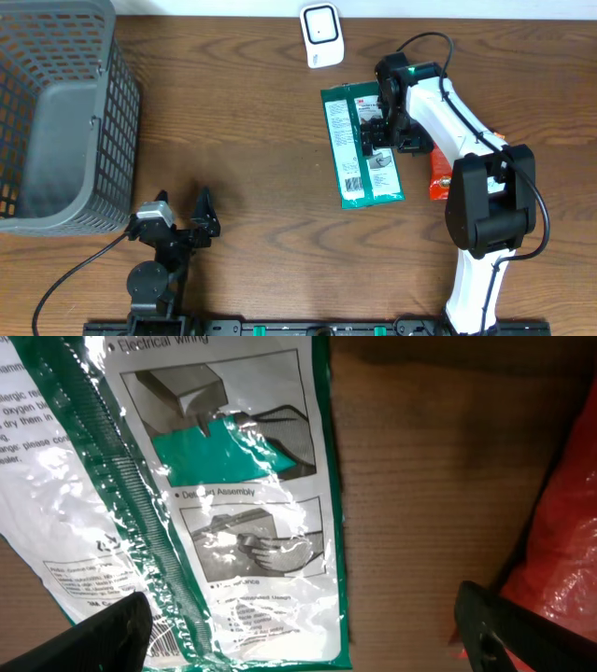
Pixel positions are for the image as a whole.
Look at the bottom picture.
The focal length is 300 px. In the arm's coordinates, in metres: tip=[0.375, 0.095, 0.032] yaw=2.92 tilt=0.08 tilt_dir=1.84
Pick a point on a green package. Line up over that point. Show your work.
Green package: at (233, 476)
Spot straight below the gripper: (293, 554)
Error right in the image ≈ -0.019 m
Error up in the image ≈ 0.035 m
Image right, in the arm's axes = (cos(yaw), sin(yaw)) = (cos(2.92), sin(2.92)) = (-0.976, 0.220)
Image up, in the arm's axes = (-sin(yaw), cos(yaw)) = (-0.220, -0.976)
Move = error right * image right + error up * image up = -0.019 * (-0.976, 0.220) + 0.035 * (-0.220, -0.976) = (0.011, -0.038) m
Target = tip + move = (0.375, 0.095) + (0.011, -0.038) = (0.386, 0.057) m
Length of the move = sqrt(0.011^2 + (-0.038)^2) = 0.040 m
Lined up already (within 0.02 m)? 0.040 >= 0.02, so no
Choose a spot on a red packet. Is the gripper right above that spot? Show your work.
Red packet: at (560, 522)
Spot straight below the gripper: (293, 554)
Error right in the image ≈ 0.099 m
Error up in the image ≈ 0.015 m
Image right, in the arm's axes = (cos(yaw), sin(yaw)) = (cos(2.92), sin(2.92)) = (-0.976, 0.220)
Image up, in the arm's axes = (-sin(yaw), cos(yaw)) = (-0.220, -0.976)
Move = error right * image right + error up * image up = 0.099 * (-0.976, 0.220) + 0.015 * (-0.220, -0.976) = (-0.100, 0.007) m
Target = tip + move = (0.375, 0.095) + (-0.100, 0.007) = (0.275, 0.102) m
Length of the move = sqrt((-0.100)^2 + 0.007^2) = 0.100 m
Lined up (within 0.02 m)? 0.100 >= 0.02, so no
